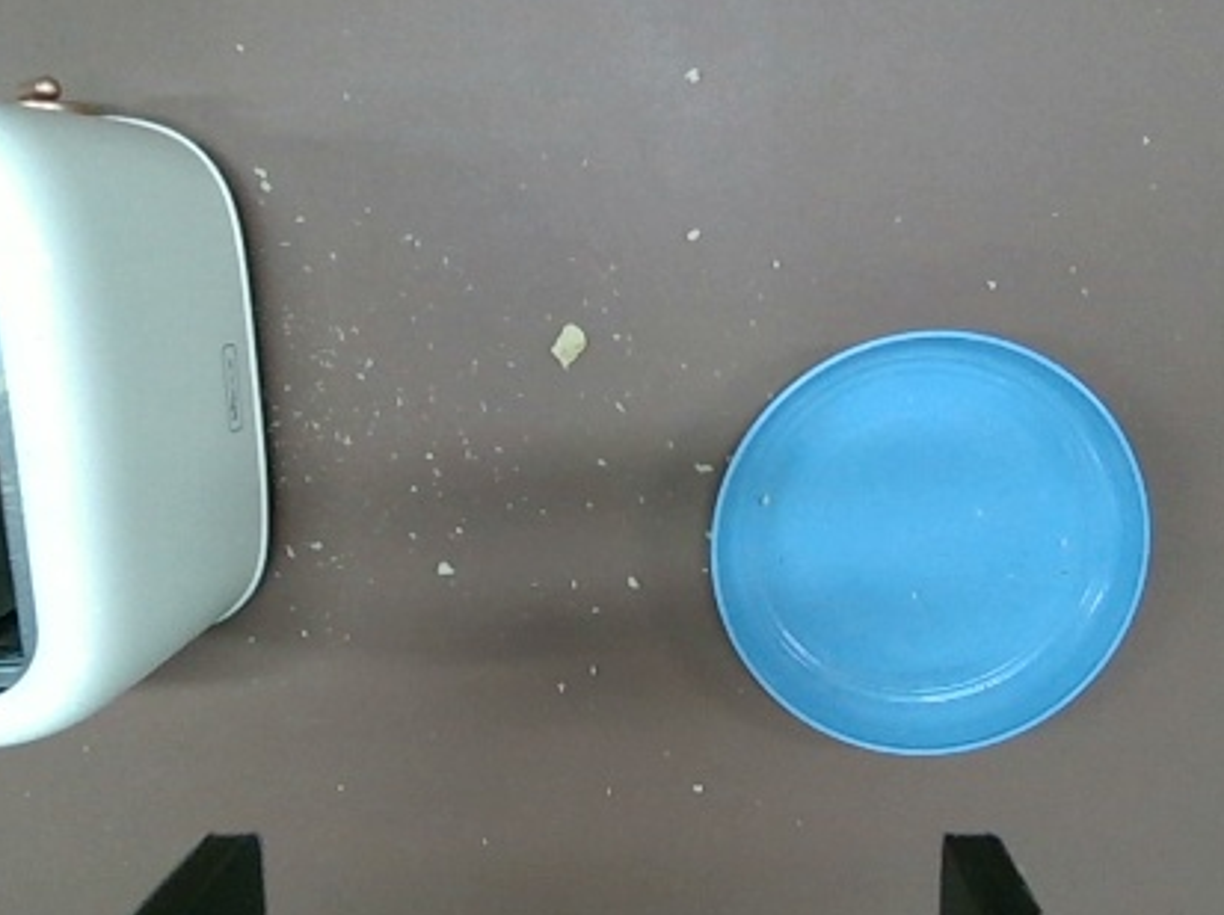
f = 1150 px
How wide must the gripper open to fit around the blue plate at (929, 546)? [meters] about 0.198 m
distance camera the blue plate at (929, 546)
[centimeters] about 53.7 cm
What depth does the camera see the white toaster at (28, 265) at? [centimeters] about 36.3 cm
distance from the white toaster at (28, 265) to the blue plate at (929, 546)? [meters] about 0.383 m
